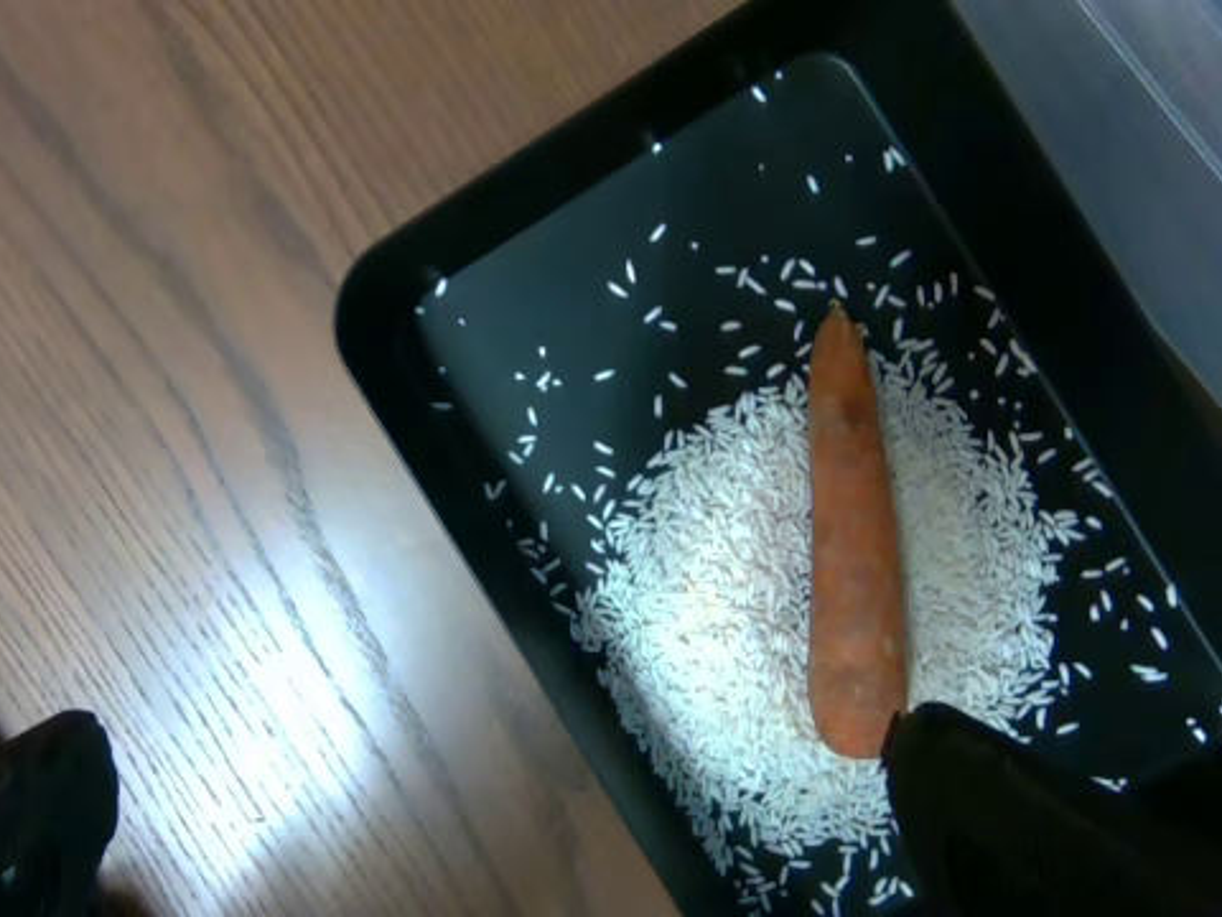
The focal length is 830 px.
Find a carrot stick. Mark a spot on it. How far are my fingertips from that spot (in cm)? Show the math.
Where the fingertips would meet: pixel (486, 753), depth ≈ 9.5 cm
Carrot stick: pixel (851, 546), depth ≈ 23.4 cm
Ahead = object depth - fingertip depth = 23.4 - 9.5 = 13.9 cm
Right of the fingertips ≈ 10.2 cm
Down from the fingertips ≈ -0.9 cm
Straight-line distance = sqrt(ahead^2 + right^2 + down^2) = sqrt(13.9^2 + 10.2^2 + (-0.9)^2) = 17.3 cm
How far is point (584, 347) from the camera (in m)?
0.260
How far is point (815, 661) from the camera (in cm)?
24.0
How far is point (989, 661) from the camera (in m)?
0.253
